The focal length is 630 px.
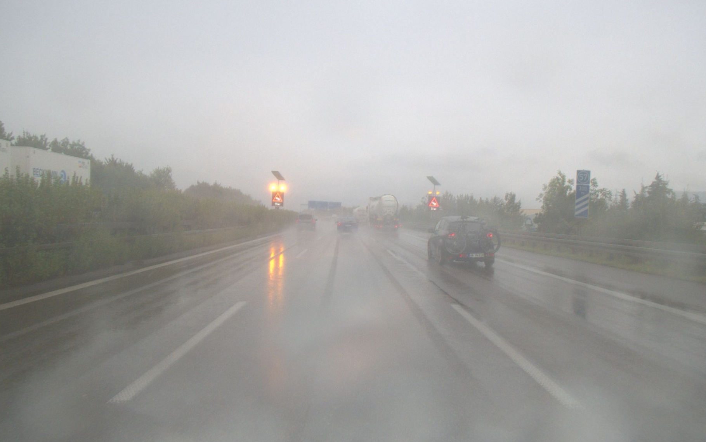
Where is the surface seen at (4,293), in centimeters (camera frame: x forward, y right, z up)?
(1183, -651, -129)

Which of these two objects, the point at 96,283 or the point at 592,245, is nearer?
the point at 96,283

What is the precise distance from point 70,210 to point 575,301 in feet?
76.3

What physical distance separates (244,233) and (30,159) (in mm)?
12591

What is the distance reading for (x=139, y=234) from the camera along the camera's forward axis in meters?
20.4

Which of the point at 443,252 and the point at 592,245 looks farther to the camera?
the point at 592,245

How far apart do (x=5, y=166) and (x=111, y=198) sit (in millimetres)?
11138

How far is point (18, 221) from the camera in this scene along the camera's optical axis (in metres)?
13.1

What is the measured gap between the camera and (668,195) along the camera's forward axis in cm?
2894

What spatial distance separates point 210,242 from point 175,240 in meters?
5.64

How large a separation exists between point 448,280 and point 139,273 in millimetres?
8798

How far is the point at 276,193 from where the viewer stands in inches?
3019

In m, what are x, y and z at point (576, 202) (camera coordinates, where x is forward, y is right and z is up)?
(29.97, 10.74, 0.84)

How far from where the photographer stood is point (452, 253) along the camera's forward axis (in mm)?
19079

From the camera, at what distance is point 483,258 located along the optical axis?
18.7m

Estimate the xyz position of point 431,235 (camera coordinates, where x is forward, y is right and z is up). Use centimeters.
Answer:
(1883, 235, -42)

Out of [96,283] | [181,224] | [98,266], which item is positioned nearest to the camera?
[96,283]

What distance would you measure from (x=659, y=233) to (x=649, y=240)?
0.50m

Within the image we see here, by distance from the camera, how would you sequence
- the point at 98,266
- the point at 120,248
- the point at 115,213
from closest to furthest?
1. the point at 98,266
2. the point at 120,248
3. the point at 115,213

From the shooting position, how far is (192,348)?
7.27 m

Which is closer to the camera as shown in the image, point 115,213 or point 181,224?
point 115,213

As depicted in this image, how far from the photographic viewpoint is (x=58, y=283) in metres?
13.6

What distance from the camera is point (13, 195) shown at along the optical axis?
42.9 feet
